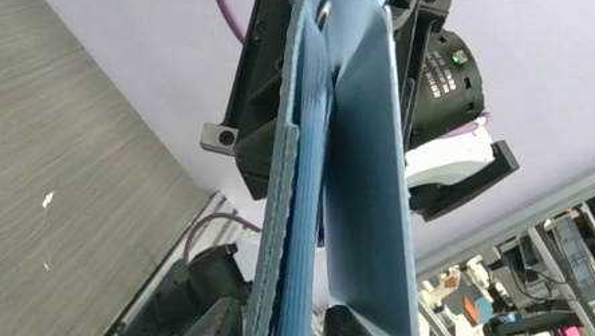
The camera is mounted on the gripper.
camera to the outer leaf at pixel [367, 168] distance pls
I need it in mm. about 118mm
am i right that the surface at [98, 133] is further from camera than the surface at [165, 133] no
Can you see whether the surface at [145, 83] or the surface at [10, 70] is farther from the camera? the surface at [145, 83]
